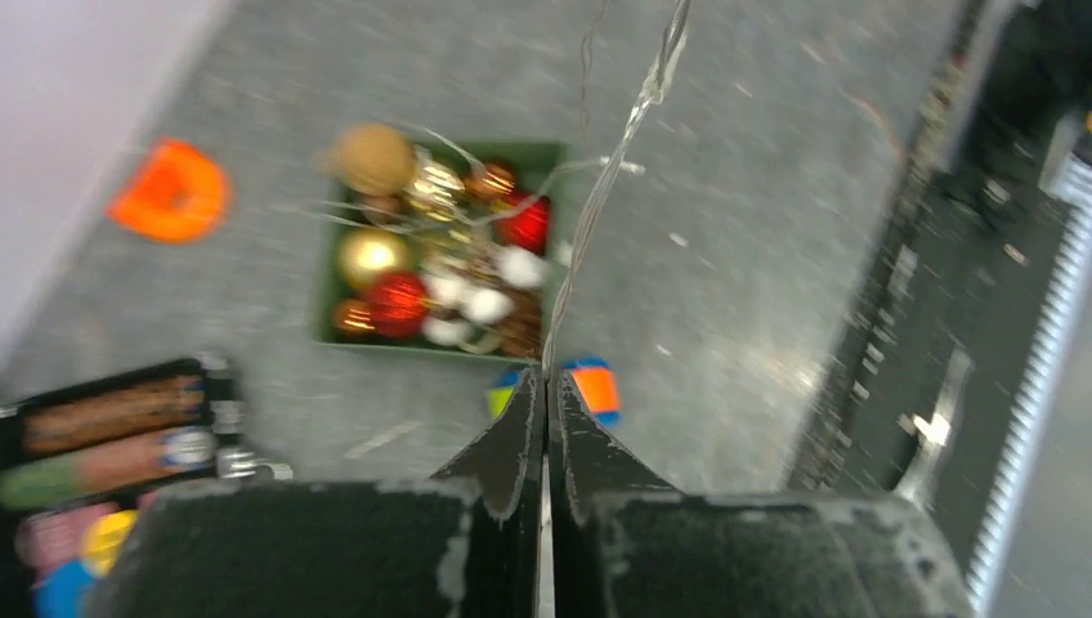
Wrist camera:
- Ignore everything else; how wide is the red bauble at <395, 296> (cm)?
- 4.2cm
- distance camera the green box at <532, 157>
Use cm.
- Maybe 48.4cm.
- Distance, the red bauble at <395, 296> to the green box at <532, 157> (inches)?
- Estimated: 6.6in.
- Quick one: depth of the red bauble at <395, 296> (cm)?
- 42.9cm, roughly.
